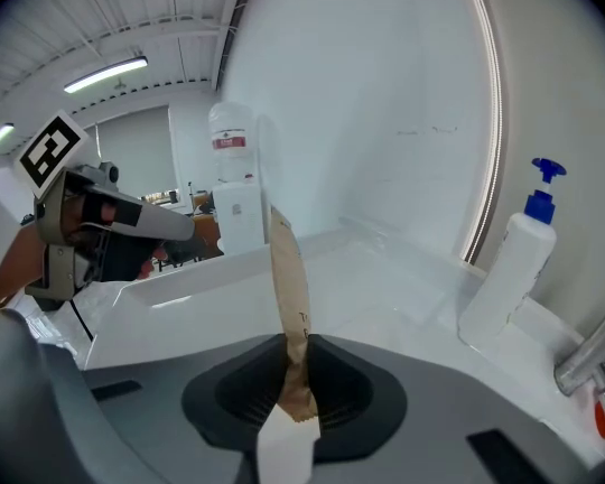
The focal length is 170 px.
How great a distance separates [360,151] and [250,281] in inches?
14.23

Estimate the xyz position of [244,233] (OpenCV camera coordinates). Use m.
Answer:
(-0.372, -0.055, 1.063)

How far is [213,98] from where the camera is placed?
240.9 cm

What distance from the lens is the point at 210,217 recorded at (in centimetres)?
121.3

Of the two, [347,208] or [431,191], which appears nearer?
[431,191]

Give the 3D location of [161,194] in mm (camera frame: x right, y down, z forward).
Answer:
(-2719, -938, 2687)

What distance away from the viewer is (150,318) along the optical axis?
16.9 centimetres

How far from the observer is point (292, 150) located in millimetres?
621

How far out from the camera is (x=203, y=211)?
1946 mm

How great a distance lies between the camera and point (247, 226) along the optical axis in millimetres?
1053

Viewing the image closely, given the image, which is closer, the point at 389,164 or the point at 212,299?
the point at 212,299

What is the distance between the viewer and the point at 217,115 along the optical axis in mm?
768

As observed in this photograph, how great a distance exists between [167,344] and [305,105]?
0.69m

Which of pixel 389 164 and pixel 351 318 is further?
pixel 389 164

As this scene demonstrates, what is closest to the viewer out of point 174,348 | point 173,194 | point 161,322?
point 174,348

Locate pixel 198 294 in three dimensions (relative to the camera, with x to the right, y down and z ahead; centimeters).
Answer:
(-15.4, 7.7, 22.4)

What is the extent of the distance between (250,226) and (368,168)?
0.86 m

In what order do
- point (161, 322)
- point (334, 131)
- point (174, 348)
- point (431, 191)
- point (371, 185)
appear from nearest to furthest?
point (174, 348)
point (161, 322)
point (431, 191)
point (371, 185)
point (334, 131)

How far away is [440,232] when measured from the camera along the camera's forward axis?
246mm

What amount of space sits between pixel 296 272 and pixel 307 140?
546mm

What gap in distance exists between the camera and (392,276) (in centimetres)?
27.0

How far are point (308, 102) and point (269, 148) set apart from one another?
398 mm

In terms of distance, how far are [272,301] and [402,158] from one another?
1.099ft
